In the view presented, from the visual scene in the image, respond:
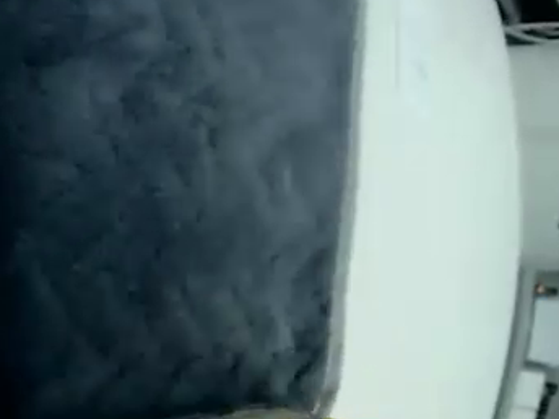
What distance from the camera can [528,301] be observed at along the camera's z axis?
4.590ft

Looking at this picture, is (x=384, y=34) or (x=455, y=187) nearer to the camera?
(x=384, y=34)

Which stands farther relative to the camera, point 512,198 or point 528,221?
point 528,221

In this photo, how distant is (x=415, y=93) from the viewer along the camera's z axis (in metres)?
0.214

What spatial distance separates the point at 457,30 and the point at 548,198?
2.180 metres

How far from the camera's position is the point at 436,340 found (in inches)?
9.15

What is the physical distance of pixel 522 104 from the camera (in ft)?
6.312

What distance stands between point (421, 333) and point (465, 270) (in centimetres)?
11.0

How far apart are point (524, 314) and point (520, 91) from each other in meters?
1.565

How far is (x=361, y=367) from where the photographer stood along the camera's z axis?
0.156 meters

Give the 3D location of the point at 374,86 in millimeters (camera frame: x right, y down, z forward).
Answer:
(50, -68, 173)

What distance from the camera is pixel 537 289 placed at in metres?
1.537

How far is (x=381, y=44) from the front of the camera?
185 mm

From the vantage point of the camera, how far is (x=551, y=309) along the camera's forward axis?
139.7cm

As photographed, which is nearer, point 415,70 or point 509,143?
point 415,70

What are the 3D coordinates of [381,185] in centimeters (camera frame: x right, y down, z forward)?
(5.2, -1.3, 17.3)

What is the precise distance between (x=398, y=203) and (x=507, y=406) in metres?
1.934
